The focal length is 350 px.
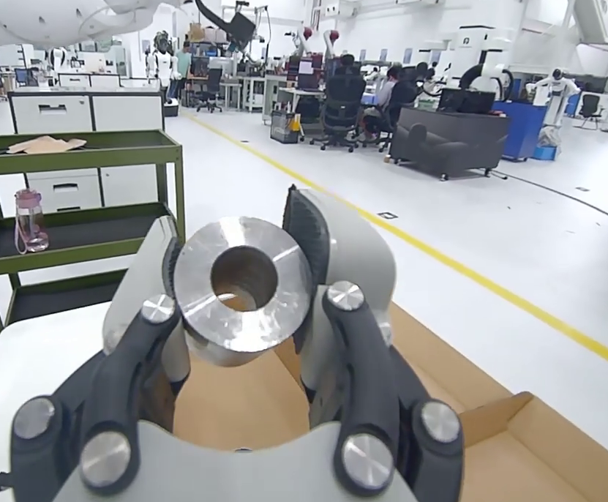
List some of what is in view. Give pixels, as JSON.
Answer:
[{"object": "steel bushing", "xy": [268, 314]}]

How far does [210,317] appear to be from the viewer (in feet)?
0.32

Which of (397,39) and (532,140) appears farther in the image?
(397,39)

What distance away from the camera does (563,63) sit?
4.34m

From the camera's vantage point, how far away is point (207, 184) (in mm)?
2837

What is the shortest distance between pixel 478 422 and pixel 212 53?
20.922 feet

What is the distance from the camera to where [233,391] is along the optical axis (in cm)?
50.0

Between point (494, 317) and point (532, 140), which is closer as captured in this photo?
point (494, 317)

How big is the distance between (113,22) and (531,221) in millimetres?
2904

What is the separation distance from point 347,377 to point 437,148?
3.48 metres

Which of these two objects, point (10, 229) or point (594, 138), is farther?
point (594, 138)

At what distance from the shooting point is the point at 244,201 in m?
2.59

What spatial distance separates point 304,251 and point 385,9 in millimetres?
6833

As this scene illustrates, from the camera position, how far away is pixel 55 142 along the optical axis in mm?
1012

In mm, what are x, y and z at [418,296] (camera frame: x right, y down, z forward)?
(522, 208, 1722)

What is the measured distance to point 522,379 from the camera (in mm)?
1342

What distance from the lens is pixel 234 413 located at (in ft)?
1.55

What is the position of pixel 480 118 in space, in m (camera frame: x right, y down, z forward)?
(1.505, -1.130, 3.076)
